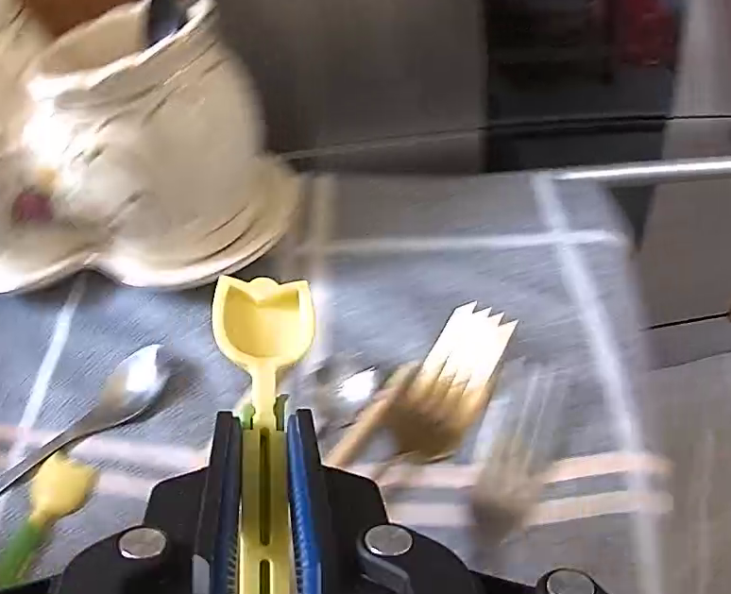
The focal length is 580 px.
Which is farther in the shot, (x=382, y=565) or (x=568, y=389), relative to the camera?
(x=568, y=389)

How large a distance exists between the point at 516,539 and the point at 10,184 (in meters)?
0.241

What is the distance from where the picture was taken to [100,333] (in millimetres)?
253

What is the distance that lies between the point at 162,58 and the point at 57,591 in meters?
0.178

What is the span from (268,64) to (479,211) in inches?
9.04

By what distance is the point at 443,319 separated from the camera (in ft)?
0.789

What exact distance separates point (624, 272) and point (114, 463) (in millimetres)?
236

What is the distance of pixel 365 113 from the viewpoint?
0.461 metres

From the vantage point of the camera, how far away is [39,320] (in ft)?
0.861

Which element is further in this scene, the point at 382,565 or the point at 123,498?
the point at 123,498

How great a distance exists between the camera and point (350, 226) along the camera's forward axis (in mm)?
287

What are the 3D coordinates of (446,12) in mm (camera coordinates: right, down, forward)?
(68, -212, 400)

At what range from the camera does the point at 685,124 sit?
0.485 m

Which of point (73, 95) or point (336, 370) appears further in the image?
point (336, 370)

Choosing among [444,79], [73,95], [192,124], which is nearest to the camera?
[73,95]

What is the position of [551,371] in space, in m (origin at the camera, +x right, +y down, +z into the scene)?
(0.073, 0.028, 0.217)

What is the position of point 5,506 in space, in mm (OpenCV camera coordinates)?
(-142, 87, 191)

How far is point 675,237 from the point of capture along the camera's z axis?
1.941 feet

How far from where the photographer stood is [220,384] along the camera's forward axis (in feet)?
0.751

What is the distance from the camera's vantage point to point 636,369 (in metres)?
0.215

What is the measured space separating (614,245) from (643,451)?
11.0 centimetres

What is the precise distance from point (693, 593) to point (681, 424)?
245 mm

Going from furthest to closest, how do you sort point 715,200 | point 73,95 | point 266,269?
point 715,200, point 266,269, point 73,95
